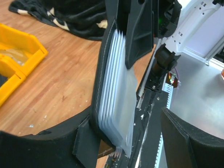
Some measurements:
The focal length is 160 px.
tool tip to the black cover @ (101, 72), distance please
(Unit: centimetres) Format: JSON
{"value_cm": 5}

